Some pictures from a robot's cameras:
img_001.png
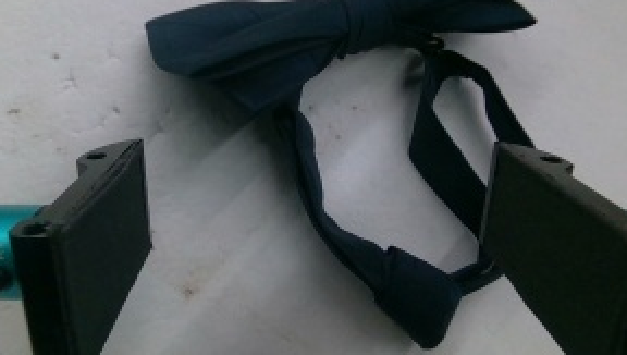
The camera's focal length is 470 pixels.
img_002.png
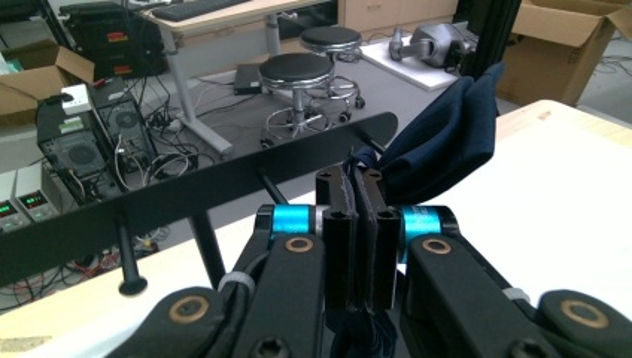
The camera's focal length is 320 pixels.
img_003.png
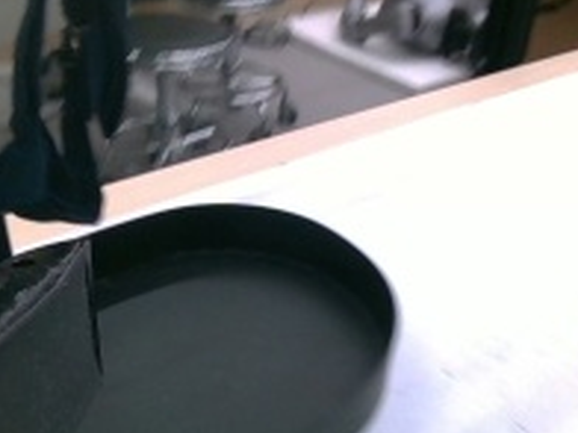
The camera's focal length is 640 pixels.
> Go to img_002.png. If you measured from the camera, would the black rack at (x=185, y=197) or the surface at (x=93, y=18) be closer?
the black rack at (x=185, y=197)
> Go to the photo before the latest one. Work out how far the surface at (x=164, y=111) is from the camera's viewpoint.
approximately 75.9 inches
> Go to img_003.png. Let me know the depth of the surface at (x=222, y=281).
approximately 13.2 inches
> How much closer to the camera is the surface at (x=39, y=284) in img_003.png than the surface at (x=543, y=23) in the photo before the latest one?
62.4 inches
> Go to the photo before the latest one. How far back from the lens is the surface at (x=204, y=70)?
approximately 65.5 inches
